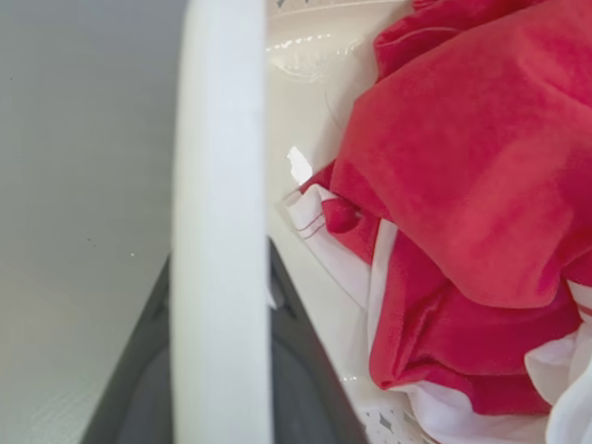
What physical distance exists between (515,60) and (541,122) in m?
0.020

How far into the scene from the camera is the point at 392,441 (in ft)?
0.637

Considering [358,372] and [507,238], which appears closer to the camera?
[507,238]

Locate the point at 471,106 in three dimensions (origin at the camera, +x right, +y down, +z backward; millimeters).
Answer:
(52, -35, -160)

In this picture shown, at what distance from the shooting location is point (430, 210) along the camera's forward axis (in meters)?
0.165

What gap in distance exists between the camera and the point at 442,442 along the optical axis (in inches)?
7.48

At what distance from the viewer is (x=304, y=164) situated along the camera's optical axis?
0.210 m

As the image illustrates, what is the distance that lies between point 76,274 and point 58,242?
1.7 cm

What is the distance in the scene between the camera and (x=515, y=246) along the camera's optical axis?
0.165 meters

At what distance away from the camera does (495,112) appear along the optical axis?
0.514 feet

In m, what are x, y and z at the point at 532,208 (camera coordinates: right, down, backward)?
(0.071, -0.004, -0.165)

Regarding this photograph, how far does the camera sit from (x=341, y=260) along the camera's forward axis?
0.206 metres

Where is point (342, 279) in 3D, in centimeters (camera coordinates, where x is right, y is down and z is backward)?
(1.8, 2.3, -20.6)

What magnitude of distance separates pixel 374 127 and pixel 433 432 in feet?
0.365

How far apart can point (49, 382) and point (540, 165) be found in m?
0.210

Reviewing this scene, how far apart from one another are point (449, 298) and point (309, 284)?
5.2 centimetres

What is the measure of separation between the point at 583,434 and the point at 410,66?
126 millimetres

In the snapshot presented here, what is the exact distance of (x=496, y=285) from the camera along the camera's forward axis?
16.4 centimetres

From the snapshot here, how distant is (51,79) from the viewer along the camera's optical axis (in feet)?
0.696

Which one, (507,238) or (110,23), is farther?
(110,23)

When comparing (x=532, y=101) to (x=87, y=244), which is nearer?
(x=532, y=101)
